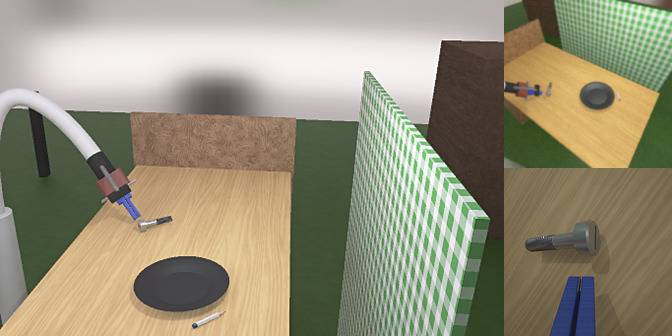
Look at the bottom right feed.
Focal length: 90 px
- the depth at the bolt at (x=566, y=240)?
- 10.4 centimeters or so.
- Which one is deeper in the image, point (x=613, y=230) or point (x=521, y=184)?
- I'd go with point (x=521, y=184).
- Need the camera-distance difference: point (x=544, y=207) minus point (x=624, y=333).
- Around 8.9 centimeters, I think.
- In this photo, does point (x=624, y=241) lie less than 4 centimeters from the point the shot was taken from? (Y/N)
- N.
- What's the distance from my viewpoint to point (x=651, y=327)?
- 8.1 centimeters, roughly.
